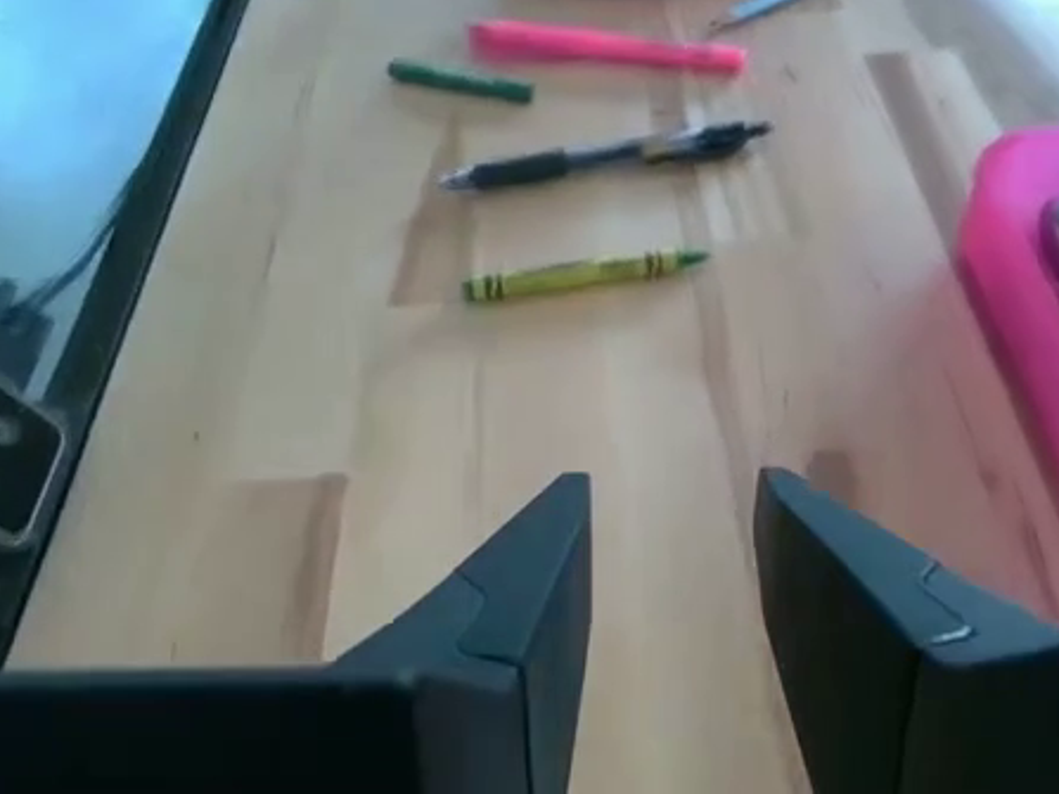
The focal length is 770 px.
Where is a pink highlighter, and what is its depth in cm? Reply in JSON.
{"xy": [505, 39], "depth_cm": 37.0}
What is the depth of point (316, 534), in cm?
23.8
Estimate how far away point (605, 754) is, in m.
0.199
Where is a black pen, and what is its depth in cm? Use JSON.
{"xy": [702, 143], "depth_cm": 32.2}
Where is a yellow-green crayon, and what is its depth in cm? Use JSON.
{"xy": [579, 273], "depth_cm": 28.5}
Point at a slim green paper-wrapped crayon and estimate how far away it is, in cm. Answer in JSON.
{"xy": [411, 72], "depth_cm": 36.2}
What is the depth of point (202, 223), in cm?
31.9
